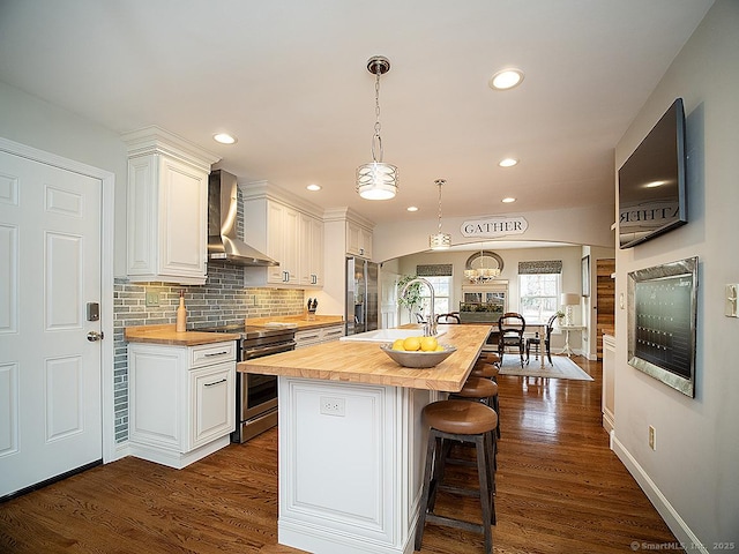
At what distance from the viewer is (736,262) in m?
1.46

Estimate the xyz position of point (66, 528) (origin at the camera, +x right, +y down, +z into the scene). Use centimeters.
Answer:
(-160, 132, 200)

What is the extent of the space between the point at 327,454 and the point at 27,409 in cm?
203

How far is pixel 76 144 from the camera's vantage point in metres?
2.67

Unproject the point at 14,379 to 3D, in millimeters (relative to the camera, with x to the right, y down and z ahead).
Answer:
(-2178, 627, 2334)

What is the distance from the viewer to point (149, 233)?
291cm

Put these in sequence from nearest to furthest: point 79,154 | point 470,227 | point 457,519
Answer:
point 457,519, point 79,154, point 470,227

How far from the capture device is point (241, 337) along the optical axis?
10.5 ft

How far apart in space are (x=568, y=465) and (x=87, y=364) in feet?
11.7

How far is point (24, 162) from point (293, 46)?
191 centimetres

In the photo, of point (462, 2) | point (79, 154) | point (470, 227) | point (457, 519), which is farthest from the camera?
point (470, 227)

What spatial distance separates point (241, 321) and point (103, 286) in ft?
5.21

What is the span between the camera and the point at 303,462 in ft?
6.09

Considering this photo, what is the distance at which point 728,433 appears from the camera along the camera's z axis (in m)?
1.49

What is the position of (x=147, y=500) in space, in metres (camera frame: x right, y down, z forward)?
(-1.33, 1.34, 2.28)

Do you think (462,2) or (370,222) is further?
(370,222)

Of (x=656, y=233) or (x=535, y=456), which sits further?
(x=535, y=456)

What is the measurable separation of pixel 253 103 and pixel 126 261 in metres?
1.60

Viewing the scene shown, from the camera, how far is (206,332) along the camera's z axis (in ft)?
10.6

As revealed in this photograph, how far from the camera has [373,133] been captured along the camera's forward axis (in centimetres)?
292

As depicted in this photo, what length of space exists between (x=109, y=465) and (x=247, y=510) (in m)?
1.34

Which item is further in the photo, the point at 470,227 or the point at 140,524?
the point at 470,227

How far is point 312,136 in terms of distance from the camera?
9.81 ft
